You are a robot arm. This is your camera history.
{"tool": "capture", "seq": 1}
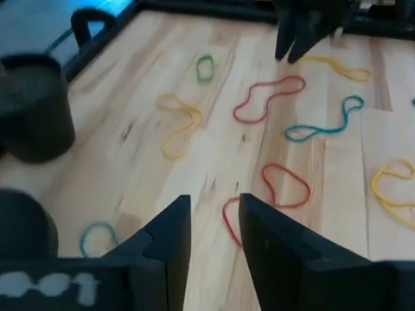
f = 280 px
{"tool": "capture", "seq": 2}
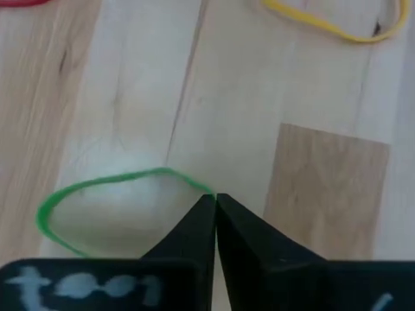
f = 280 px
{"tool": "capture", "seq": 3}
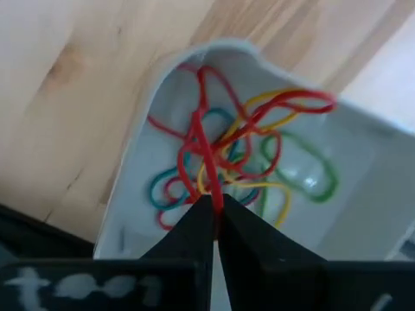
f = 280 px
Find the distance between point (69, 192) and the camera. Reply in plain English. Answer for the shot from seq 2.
It's 11.3 cm away.
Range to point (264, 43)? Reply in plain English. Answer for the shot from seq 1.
Roughly 52.5 cm from the viewpoint.
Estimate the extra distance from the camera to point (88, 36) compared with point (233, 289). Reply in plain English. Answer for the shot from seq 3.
Around 5.8 cm, I think.
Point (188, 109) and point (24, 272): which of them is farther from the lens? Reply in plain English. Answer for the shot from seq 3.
Point (188, 109) is farther.
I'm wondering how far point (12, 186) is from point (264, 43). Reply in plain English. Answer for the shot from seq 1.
It's about 46.5 cm.
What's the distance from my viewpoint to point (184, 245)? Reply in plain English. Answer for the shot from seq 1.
Point (184, 245) sits about 8.1 cm away.
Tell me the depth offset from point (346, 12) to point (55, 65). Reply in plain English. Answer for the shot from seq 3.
Close to -3.1 cm.
